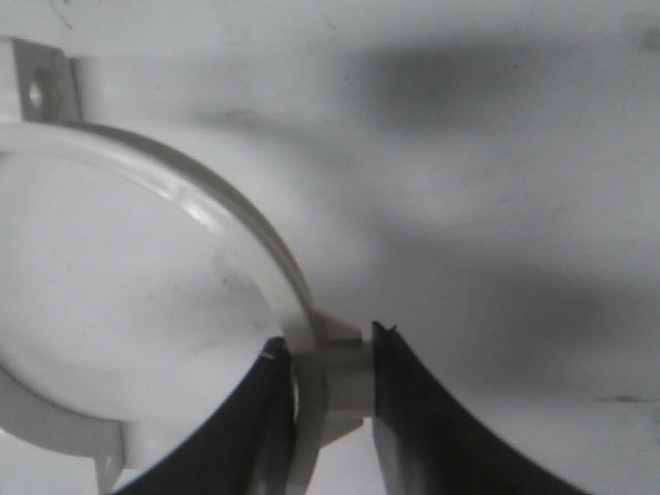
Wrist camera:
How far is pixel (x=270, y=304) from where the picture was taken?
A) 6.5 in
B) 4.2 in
B)
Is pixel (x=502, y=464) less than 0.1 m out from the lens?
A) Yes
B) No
A)
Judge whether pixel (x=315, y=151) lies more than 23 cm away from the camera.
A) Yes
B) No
B)
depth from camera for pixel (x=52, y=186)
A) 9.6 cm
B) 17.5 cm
B)
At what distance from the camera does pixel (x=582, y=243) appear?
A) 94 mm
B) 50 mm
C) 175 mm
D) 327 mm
C)
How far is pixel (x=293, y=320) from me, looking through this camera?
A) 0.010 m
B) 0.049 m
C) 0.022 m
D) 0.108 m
D)
